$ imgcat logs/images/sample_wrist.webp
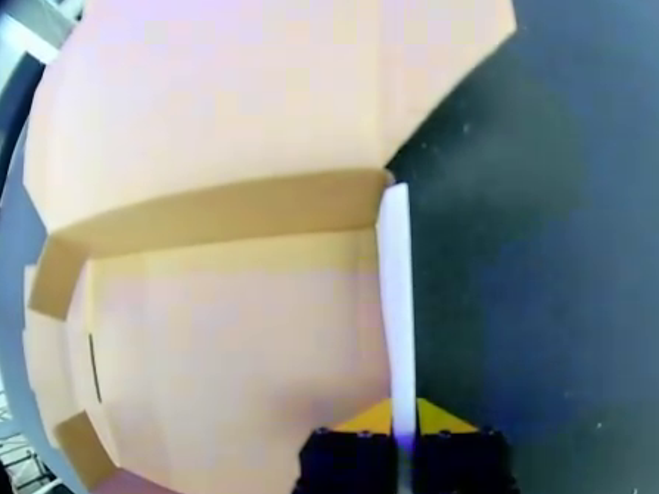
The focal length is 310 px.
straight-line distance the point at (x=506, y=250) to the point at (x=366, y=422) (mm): 79
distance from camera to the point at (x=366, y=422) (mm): 78
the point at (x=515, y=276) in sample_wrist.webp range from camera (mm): 99
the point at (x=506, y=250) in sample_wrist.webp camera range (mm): 102
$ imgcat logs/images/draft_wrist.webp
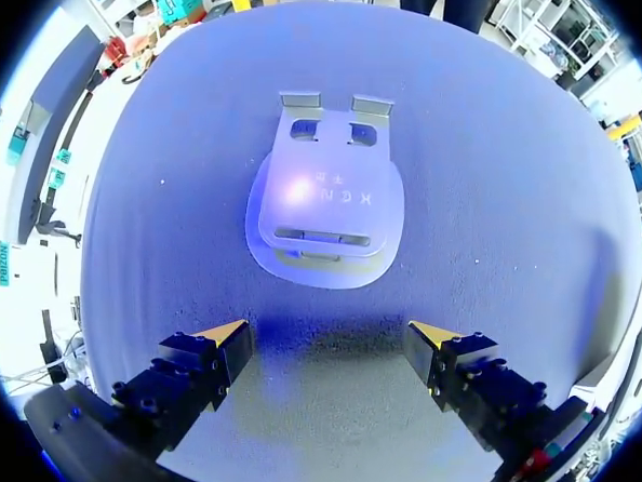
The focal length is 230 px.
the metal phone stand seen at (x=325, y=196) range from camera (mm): 100
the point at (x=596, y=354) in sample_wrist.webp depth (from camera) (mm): 84
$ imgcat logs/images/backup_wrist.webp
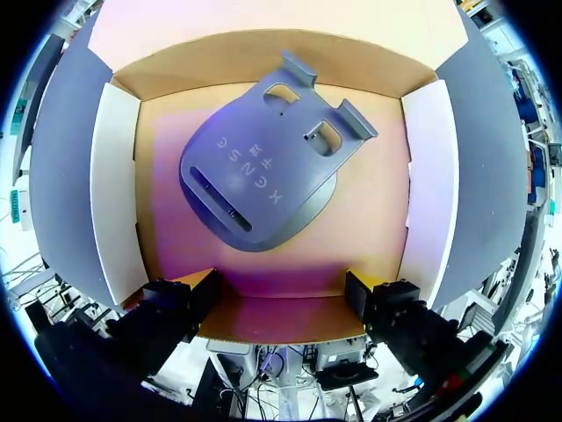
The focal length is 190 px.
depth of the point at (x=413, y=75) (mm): 62
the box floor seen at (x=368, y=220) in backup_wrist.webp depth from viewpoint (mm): 100
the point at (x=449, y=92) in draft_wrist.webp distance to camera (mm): 129
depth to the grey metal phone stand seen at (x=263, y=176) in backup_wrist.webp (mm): 72
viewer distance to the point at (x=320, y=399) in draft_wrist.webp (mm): 104
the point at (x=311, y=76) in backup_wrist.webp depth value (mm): 61
